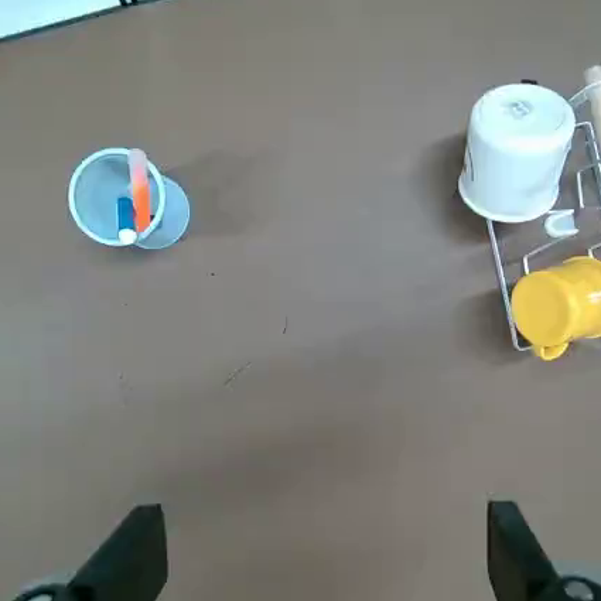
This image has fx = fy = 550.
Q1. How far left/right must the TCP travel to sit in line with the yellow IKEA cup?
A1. The off-center distance of the yellow IKEA cup from the gripper centerline is 6.8 in to the right.

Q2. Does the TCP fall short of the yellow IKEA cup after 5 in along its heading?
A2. Yep.

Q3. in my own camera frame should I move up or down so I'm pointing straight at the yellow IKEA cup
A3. In the wrist camera frame, the gripper points at the yellow IKEA cup by going up.

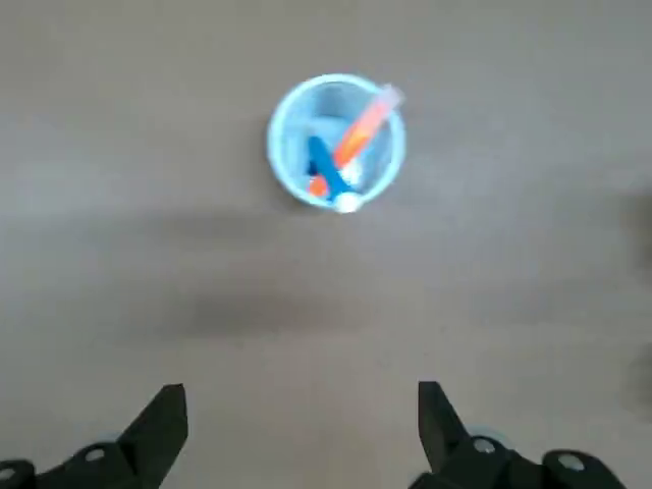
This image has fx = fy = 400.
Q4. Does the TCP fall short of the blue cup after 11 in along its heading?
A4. Nope.

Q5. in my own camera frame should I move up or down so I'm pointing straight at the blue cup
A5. In the wrist camera frame, the gripper points at the blue cup by going up.

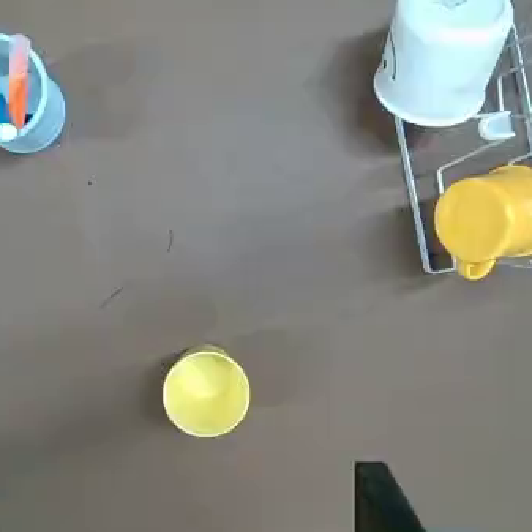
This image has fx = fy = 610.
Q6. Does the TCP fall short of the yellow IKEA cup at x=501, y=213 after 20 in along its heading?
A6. Nope.

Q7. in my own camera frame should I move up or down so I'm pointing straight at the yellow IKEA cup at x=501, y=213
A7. In the wrist camera frame, the gripper points at the yellow IKEA cup at x=501, y=213 by going up.

